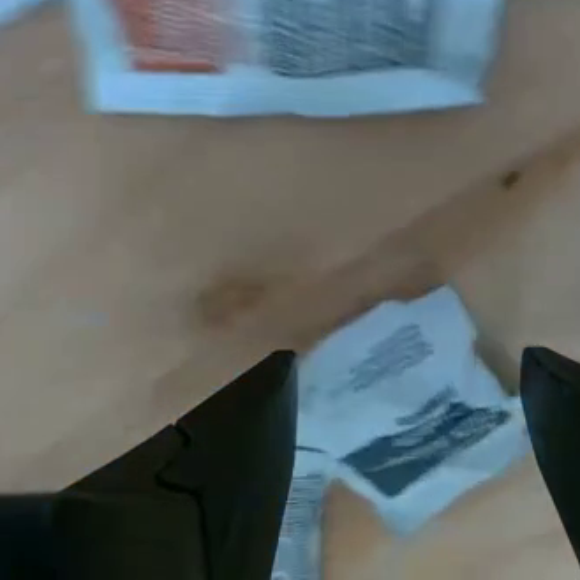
how far is the small white packet at (409, 413) away from the gripper tips
Roughly is fine. Answer: 2 centimetres.
